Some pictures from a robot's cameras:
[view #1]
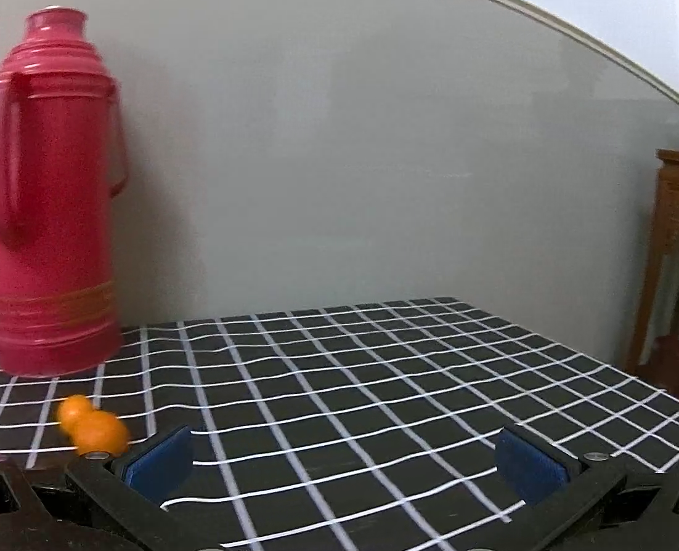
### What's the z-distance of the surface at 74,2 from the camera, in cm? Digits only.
43

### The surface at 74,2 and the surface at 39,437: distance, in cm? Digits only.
50

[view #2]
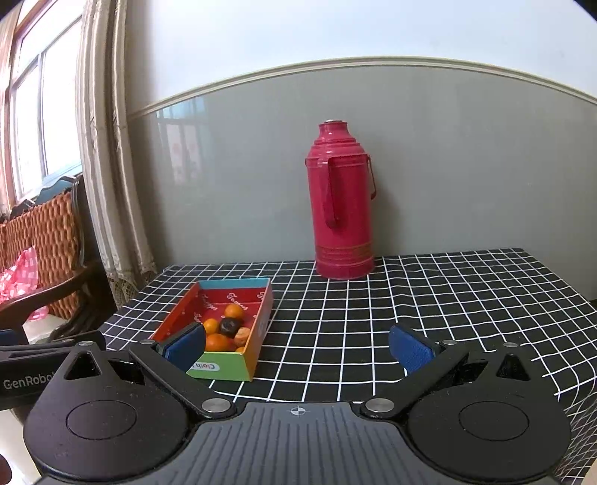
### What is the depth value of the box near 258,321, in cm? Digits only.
43

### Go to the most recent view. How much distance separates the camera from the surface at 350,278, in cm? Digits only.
65

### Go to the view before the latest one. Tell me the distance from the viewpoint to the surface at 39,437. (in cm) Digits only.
27

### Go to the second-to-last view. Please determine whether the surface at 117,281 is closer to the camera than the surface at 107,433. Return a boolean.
false

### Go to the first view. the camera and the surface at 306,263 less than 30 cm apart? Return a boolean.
false

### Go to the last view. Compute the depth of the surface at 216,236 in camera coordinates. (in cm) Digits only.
83

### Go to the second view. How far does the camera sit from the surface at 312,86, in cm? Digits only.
64

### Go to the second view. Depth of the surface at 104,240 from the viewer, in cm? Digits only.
74

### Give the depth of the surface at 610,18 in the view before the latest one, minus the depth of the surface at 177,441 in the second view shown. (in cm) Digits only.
80

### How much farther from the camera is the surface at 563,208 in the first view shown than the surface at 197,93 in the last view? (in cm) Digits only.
15

